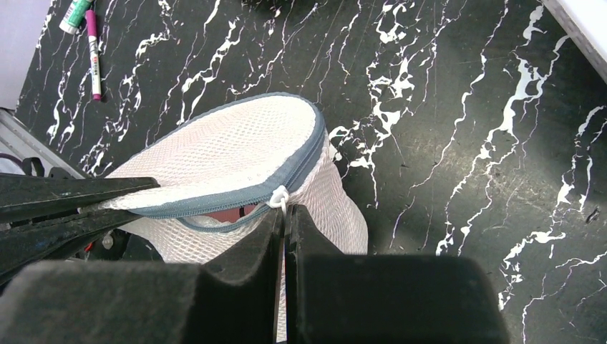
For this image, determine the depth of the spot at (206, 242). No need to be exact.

0.16 meters.

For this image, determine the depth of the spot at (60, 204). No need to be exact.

0.12 meters.

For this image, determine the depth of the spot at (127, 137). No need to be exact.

0.44 meters.

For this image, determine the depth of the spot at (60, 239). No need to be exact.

0.12 meters.

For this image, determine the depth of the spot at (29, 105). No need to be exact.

0.53 meters.

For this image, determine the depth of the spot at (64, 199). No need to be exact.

0.12 meters.

